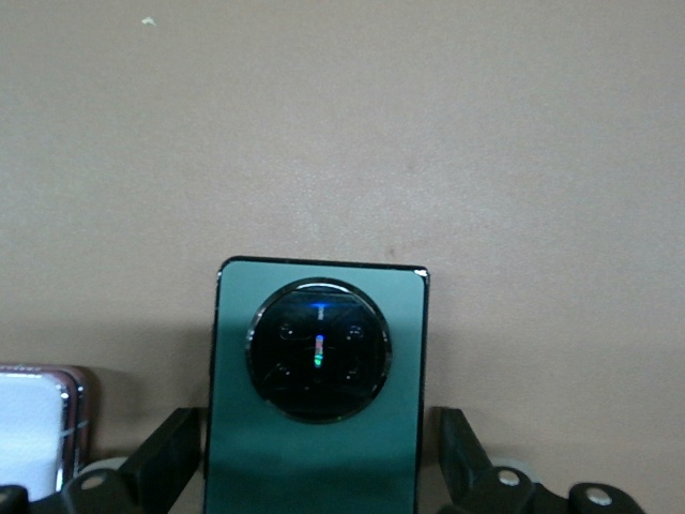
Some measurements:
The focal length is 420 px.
> What's the depth to the dark green phone @ column 317, row 388 (m)? Format: JSON
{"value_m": 0.132}
> So how far is the pale lilac-white phone @ column 35, row 431 from the dark green phone @ column 317, row 388 (m)? Format: JSON
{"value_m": 0.086}
> Check: the spot at pixel column 111, row 352 nearer than 0.1 m to camera? Format: JSON
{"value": false}
> What depth would a depth sensor at the camera report for the spot at pixel column 15, row 265 (m)? Format: JSON
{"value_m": 0.143}
> In three-dimensional space, how far apart are the spot at pixel column 604, row 474 and the spot at pixel column 111, row 352 (m)? Format: JSON
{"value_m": 0.180}
